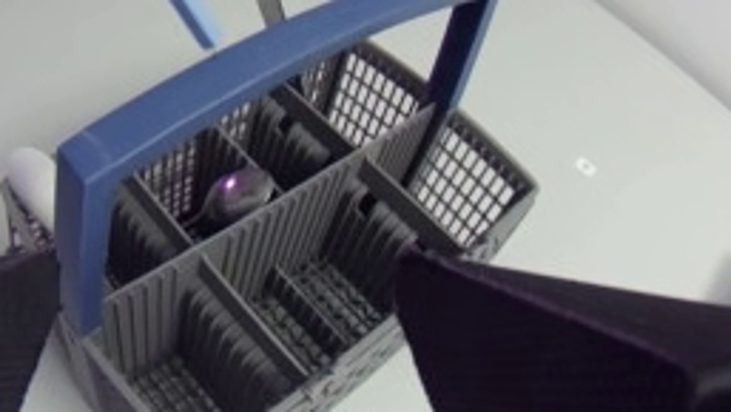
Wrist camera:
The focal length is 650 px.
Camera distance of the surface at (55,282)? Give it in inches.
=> 4.0 in
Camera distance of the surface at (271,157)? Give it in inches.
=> 14.3 in
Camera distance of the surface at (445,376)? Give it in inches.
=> 3.9 in
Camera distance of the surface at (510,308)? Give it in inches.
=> 3.2 in
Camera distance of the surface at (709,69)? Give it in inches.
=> 26.7 in
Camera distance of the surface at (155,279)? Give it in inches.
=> 9.6 in
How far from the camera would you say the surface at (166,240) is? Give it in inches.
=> 10.9 in
